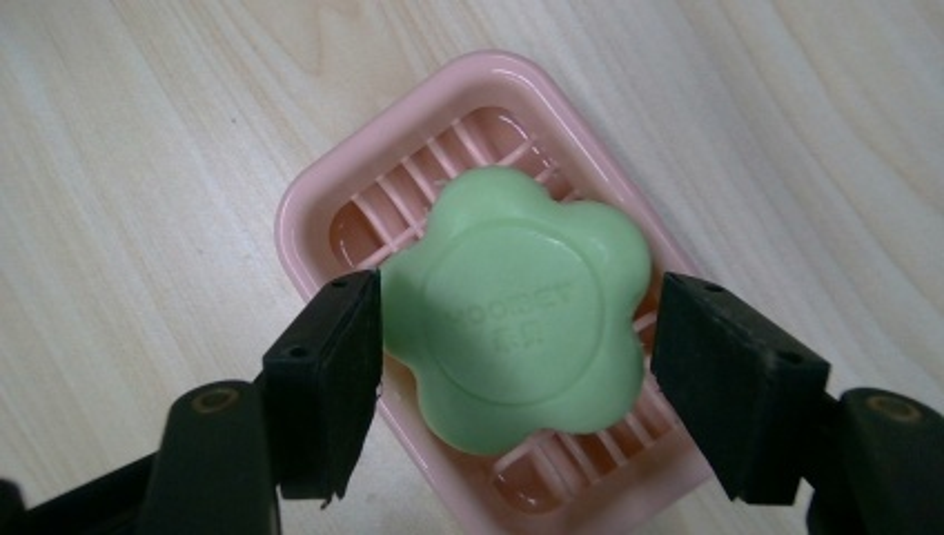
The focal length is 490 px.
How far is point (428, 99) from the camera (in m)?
0.125
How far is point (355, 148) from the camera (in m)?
0.126
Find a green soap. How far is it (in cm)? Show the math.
Pixel: (515, 286)
Endpoints: (515, 170), (515, 444)
Apparent span = 444 - 170 = 274 px
Physical span ≈ 4.9 cm
Distance = focal length * physical span / apparent span = 490 * 4.9 / 274 = 8.8 cm
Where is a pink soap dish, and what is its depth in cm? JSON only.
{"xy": [486, 117], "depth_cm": 13.0}
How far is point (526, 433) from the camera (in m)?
0.086
